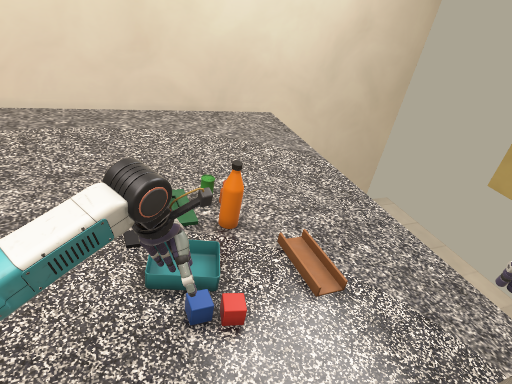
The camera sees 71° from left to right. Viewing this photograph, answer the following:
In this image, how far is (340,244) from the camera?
3.619ft

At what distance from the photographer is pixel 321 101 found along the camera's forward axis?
222.9cm

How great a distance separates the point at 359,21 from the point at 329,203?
4.223 ft

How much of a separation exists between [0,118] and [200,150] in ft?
2.618

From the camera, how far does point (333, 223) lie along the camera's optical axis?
47.05 inches

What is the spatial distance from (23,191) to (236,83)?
1.204 meters

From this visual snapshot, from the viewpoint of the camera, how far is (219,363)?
70.6cm

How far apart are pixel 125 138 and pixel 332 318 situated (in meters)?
1.075

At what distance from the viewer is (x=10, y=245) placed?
398 millimetres

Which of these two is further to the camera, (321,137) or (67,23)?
(321,137)

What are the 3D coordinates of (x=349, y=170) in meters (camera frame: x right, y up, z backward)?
(0.695, 0.160, -2.671)

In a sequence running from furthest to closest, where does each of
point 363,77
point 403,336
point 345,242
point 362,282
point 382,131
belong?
point 382,131, point 363,77, point 345,242, point 362,282, point 403,336

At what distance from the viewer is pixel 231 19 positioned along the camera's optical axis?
1.749 m

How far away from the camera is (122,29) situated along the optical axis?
1585 millimetres

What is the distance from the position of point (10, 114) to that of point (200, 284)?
1209 mm

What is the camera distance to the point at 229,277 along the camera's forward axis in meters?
0.907

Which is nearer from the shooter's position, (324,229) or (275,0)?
(324,229)

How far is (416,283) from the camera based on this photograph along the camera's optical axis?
100.9 cm

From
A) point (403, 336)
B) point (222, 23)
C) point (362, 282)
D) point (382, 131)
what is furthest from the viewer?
point (382, 131)

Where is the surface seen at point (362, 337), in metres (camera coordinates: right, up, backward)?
(0.243, -0.331, -0.818)

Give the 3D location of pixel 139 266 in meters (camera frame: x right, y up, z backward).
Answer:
(-0.288, -0.184, -0.887)

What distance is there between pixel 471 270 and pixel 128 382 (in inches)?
106.01

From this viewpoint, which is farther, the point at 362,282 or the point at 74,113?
the point at 74,113
